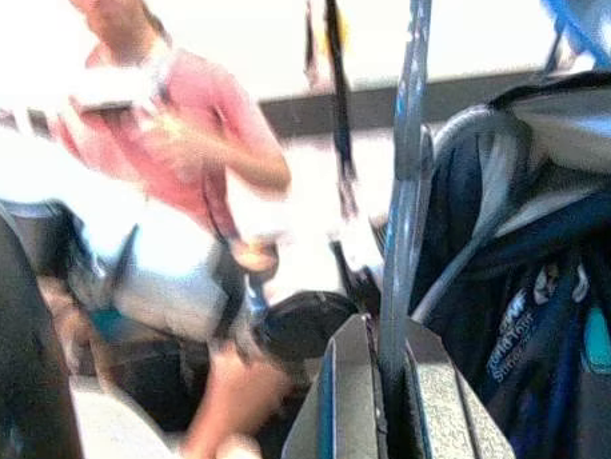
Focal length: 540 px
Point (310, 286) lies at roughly 31.0 centimeters from the camera.
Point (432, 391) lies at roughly 7.4 centimeters from the camera.
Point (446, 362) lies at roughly 7.9 centimeters from the camera.
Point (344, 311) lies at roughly 29.5 centimeters from the camera.
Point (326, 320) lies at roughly 30.0 centimeters from the camera.
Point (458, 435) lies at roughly 6.9 centimeters from the camera.
